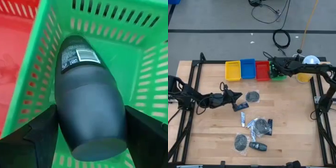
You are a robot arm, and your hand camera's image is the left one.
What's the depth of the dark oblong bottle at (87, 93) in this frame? 86mm
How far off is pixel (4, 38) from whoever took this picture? 173mm
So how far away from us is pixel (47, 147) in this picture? 76mm
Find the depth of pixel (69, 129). 82mm
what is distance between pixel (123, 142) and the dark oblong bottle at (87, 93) 32mm
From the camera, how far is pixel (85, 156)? 87mm
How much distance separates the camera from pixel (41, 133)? 66mm
